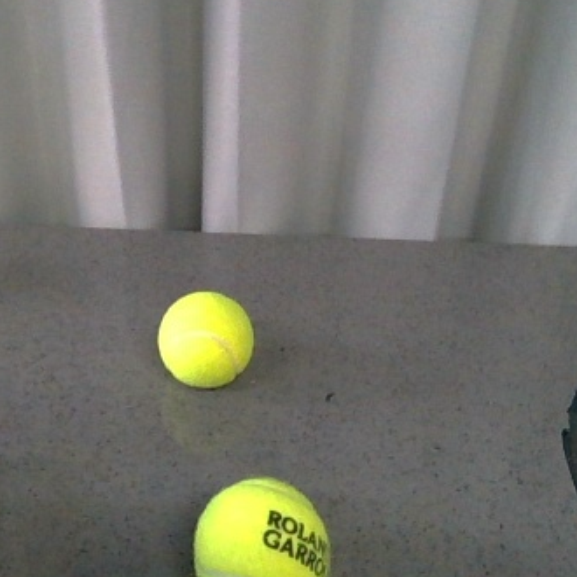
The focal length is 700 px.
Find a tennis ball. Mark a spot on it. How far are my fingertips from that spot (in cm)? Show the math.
Where the fingertips would meet: pixel (261, 394), depth ≈ 10.0 cm
Tennis ball: pixel (263, 548), depth ≈ 32.8 cm
Forward = object depth − fingertip depth = 32.8 − 10.0 = 22.8 cm
Right of the fingertips ≈ 1.9 cm
Down from the fingertips ≈ 12.4 cm
Straight-line distance = √(forward² + right² + down²) = √(22.8² + 1.9² + 12.4²) = 26.0 cm
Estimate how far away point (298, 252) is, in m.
0.680
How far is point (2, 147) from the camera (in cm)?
69.4
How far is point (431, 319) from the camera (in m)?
0.585
